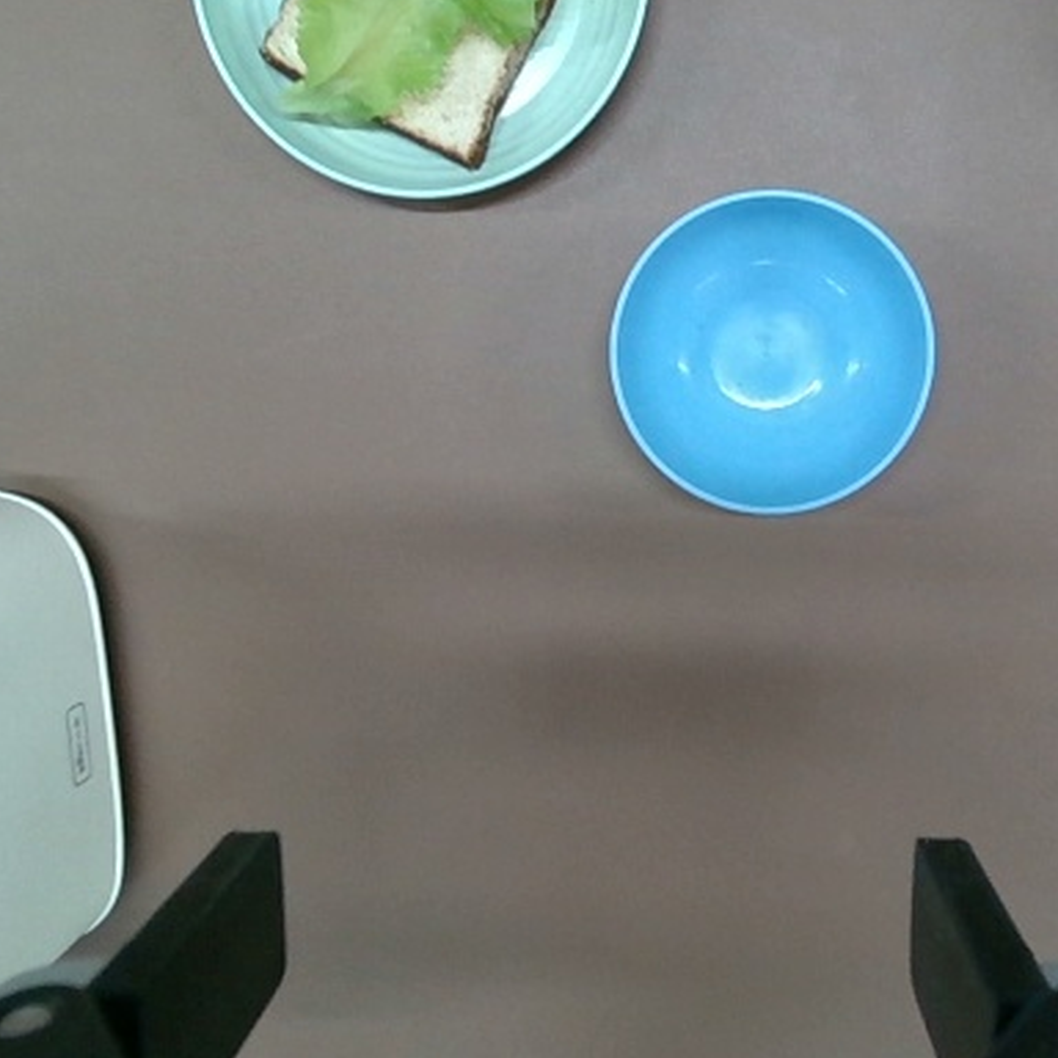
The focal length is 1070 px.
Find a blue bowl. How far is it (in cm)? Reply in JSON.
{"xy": [772, 354], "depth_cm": 48.9}
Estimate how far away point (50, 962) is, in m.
0.488
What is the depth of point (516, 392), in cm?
50.6
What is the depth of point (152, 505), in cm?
52.0
